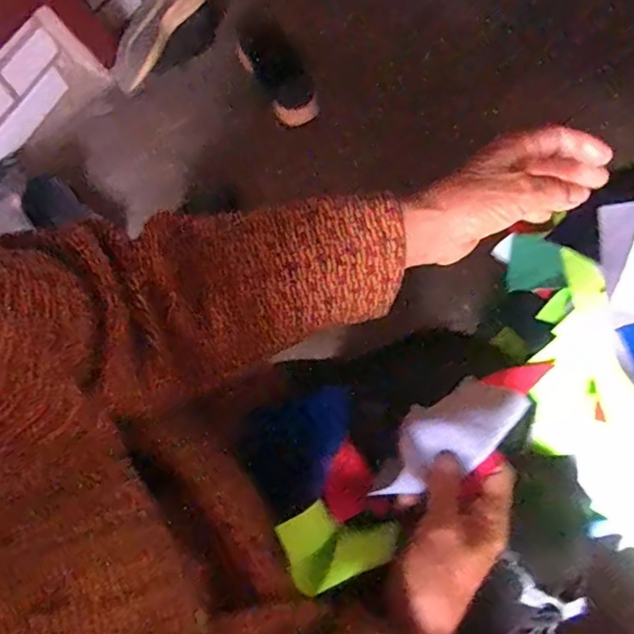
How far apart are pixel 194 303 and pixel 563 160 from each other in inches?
10.55

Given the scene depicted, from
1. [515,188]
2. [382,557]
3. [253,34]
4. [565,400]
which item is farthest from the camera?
[253,34]

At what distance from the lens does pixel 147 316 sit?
0.310m

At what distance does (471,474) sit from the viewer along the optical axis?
0.380 meters

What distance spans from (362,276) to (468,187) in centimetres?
8.4

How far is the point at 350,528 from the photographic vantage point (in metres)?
0.368

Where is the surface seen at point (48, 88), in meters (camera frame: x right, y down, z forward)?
(-0.487, -0.415, 0.971)

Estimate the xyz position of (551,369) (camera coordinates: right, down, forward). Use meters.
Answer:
(0.187, 0.041, 0.423)

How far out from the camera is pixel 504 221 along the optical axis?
1.071 ft

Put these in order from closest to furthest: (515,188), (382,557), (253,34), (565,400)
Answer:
(515,188), (382,557), (565,400), (253,34)

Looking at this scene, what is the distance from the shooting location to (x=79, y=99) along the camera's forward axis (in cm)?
101.4

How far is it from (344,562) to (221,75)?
40.90 inches

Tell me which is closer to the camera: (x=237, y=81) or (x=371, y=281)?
(x=371, y=281)

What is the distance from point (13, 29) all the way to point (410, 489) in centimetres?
87.7

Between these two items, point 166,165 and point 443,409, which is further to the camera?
point 166,165

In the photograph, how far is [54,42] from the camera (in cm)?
93.0

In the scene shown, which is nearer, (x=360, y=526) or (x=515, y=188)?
(x=515, y=188)

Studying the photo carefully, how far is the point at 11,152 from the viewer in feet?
3.213

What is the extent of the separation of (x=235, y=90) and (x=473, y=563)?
1063mm

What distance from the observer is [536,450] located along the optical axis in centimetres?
44.2

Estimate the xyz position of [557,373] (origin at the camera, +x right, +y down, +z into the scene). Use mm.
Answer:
(191, 45, 423)

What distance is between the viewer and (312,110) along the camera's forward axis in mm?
1004

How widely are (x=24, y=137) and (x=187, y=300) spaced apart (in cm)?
87.4
